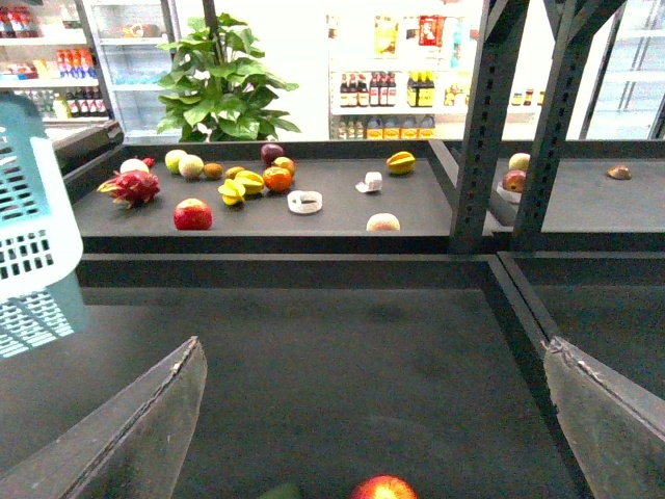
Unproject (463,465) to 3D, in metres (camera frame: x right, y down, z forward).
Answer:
(0.175, 0.283, 0.551)

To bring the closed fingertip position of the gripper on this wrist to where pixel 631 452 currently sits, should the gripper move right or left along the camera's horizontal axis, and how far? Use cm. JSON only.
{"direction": "right", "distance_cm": 4.6}

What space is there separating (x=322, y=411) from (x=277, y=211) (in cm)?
74.9

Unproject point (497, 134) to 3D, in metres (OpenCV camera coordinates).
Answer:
(0.299, -0.219, 0.752)

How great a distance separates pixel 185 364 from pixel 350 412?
58.8 centimetres

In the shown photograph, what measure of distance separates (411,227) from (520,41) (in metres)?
0.570

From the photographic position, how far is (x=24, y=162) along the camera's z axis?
488 mm

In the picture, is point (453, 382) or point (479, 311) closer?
point (453, 382)

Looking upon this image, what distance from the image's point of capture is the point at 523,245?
2.978ft

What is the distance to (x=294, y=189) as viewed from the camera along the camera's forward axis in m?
1.410

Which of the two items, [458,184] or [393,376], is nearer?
[393,376]

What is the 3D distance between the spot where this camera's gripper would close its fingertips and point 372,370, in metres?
0.622

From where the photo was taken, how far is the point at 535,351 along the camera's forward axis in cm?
64.6

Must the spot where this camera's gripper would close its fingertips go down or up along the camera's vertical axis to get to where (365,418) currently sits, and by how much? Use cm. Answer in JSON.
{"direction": "down", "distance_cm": 22.3}

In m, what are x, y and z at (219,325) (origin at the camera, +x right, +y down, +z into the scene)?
(-0.218, 0.137, 0.794)

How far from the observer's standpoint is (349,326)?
0.788 meters

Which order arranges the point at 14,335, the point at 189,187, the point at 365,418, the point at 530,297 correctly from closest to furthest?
the point at 14,335 < the point at 365,418 < the point at 530,297 < the point at 189,187

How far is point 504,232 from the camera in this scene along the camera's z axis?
94.8cm

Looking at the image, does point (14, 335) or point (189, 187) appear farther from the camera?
point (189, 187)

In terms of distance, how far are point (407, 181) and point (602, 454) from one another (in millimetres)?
1439

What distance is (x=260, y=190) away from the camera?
4.600 ft

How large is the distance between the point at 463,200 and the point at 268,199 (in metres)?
0.711

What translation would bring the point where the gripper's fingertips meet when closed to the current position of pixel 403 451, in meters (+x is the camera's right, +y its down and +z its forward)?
(0.089, 0.251, 0.469)

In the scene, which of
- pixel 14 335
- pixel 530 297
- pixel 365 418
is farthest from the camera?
pixel 530 297

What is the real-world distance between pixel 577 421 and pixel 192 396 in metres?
0.083

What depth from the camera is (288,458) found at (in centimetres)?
56.2

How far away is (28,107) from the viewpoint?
1.534 feet
